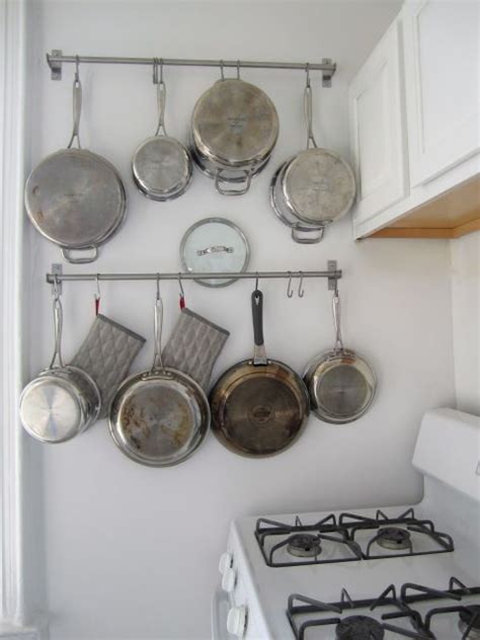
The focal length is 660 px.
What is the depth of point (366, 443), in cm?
190.4
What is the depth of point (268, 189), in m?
1.885
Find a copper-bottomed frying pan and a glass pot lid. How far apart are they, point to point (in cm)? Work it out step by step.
Copper-bottomed frying pan: at (258, 400), depth ≈ 180.2 cm
Glass pot lid: at (215, 249), depth ≈ 183.8 cm
Difference across the image ≈ 43.0 cm
Depth difference = 183.8 − 180.2 = 3.6 cm
Total distance = √(difference across the image² + depth difference²) = √(43.0² + 3.6²) = 43.2 cm
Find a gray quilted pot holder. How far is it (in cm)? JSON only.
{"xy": [107, 356], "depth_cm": 177.9}
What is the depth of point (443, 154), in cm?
139.1
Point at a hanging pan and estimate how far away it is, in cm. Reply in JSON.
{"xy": [76, 196], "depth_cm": 174.8}
